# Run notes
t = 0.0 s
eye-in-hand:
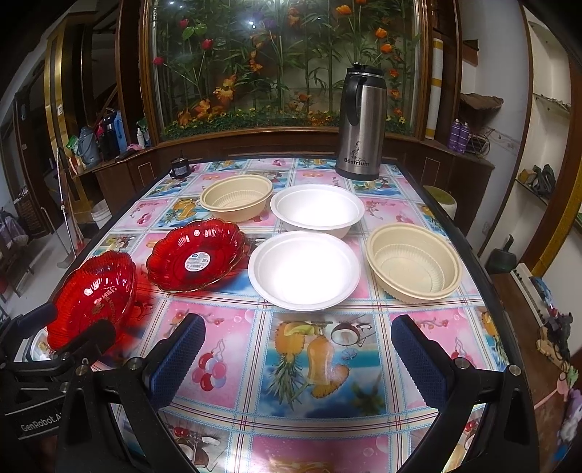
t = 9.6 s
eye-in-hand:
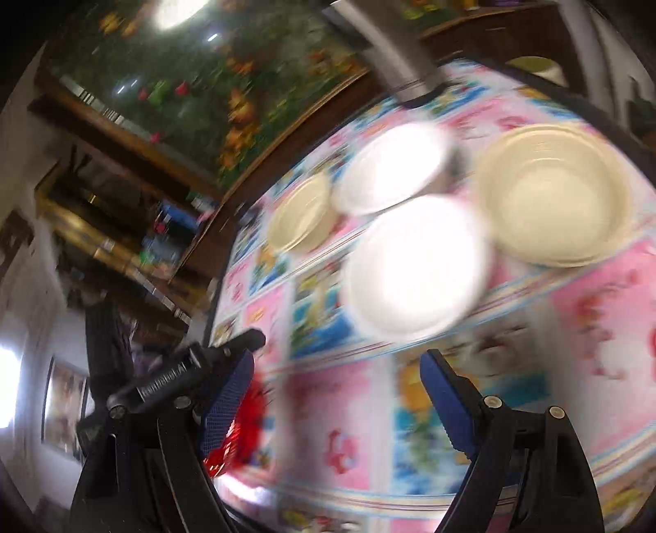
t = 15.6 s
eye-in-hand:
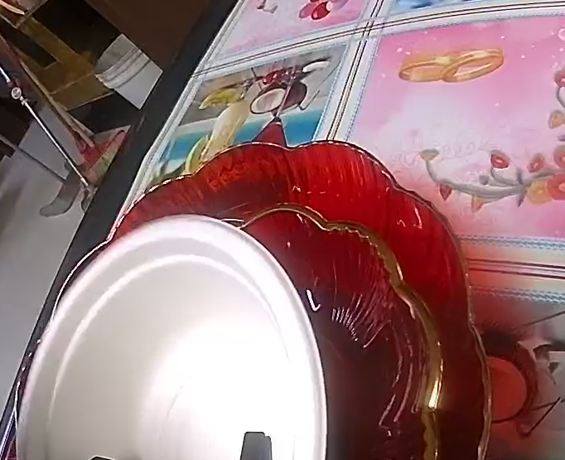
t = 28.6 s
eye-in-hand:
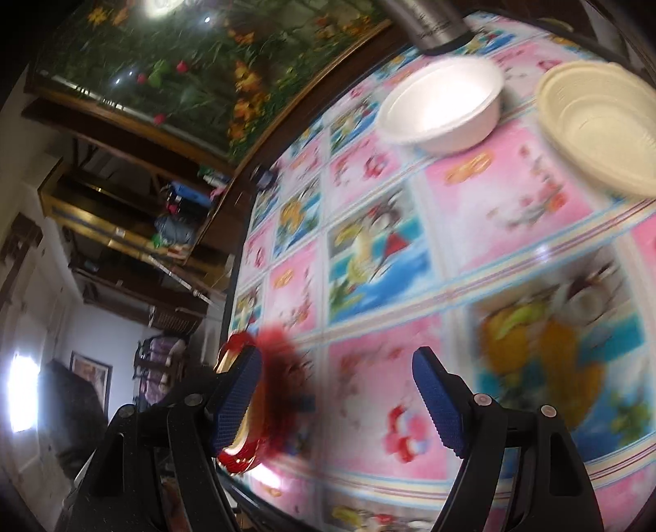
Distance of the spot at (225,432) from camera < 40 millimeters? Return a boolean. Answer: false
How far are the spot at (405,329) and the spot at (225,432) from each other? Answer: 158 millimeters
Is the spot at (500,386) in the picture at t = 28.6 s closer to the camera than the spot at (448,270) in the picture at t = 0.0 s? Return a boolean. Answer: true
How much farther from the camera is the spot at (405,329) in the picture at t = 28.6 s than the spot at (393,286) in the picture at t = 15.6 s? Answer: 50 millimeters
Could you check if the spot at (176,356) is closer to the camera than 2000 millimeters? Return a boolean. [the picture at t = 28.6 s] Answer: false
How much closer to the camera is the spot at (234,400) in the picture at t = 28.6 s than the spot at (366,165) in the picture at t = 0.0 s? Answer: 450 millimeters
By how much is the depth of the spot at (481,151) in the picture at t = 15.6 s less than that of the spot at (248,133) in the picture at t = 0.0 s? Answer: 1005 millimeters
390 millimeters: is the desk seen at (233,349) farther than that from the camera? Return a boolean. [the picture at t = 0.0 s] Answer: false
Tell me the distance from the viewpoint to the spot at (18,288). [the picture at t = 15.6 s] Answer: 2134 millimeters
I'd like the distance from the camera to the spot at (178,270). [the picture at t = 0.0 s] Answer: 315 millimeters
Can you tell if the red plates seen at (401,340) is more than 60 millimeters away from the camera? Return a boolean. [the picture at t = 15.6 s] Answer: true
